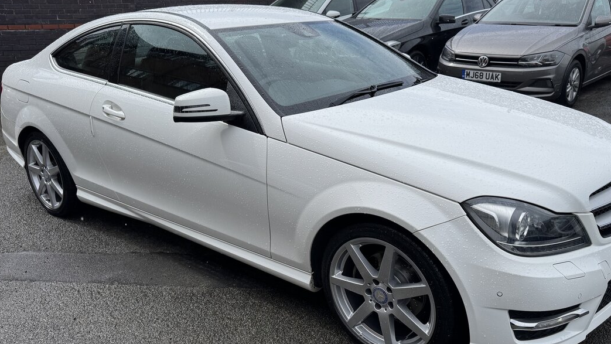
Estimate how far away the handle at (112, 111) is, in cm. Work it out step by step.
Endpoints: (101, 107), (125, 116)
Actual span ≈ 13.8 cm
Span in the image = √((125 - 101)² + (116 - 107)²) = 26 px
Focal length ≈ 520 px
Depth = focal length · actual span / span in the image = 520 · 13.8 / 26 = 276.0 cm
